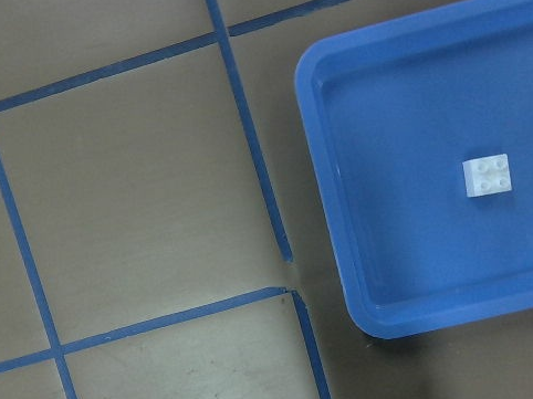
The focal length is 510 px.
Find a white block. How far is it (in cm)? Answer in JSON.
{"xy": [487, 174], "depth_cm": 44.7}
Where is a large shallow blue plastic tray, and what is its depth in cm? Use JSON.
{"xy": [418, 94], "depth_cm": 46.3}
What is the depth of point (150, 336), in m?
0.493
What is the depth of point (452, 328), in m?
0.480
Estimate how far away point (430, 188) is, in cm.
47.0
